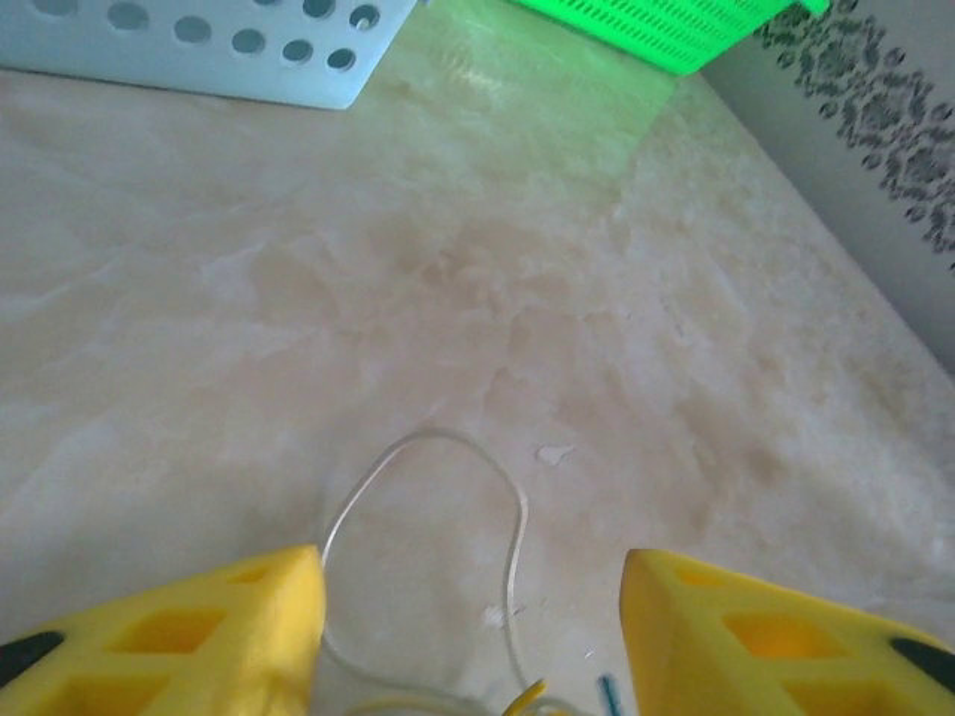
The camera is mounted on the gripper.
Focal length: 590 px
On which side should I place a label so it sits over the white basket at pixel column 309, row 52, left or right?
left
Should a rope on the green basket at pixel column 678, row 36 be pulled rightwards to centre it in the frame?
no
